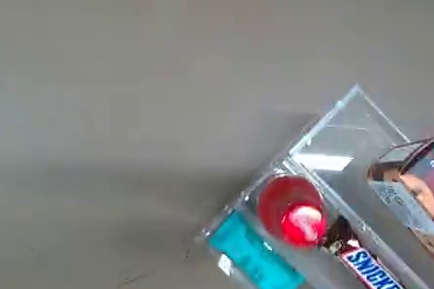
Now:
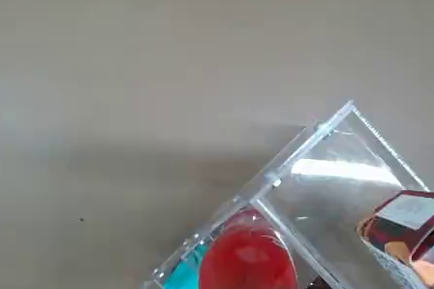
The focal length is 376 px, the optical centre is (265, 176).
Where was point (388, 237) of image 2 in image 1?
[386, 168]
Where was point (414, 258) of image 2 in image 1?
[401, 174]
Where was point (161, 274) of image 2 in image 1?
[207, 233]
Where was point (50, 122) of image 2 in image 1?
[115, 115]
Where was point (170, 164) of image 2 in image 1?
[211, 145]
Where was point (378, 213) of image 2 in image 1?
[379, 160]
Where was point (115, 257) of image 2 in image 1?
[169, 221]
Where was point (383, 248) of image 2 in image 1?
[382, 178]
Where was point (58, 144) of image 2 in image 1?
[121, 131]
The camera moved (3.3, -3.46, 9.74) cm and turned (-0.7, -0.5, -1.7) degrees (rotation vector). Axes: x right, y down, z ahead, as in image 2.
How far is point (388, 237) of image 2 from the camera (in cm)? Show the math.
In image 1: (386, 168)
Lens distortion: small
Corrected for the turn = (386, 168) rotated by (0.7, 0.5, 1.7) degrees = (390, 167)
Parallax in y = 167 - 237 = -70 px
Pixels from centre = 167 - 176 = -9 px
Depth = (focal length * move down - pixels from centre * move ahead) / parallax = (376 * (-3.46) - (-9) * 9.74) / (-70) = (-1300.96 - (-87.66)) / (-70) = -1213.3 / (-70) = 17.3 cm
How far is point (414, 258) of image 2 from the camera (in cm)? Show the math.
In image 1: (401, 174)
Lens distortion: small
Corrected for the turn = (401, 174) rotated by (0.7, 0.5, 1.7) degrees = (405, 173)
Parallax in y = 173 - 258 = -85 px
Pixels from centre = 173 - 176 = -3 px
Depth = (focal length * move down - pixels from centre * move ahead) / parallax = (376 * (-3.46) - (-3) * 9.74) / (-85) = (-1300.96 - (-29.22)) / (-85) = -1271.74 / (-85) = 15.0 cm
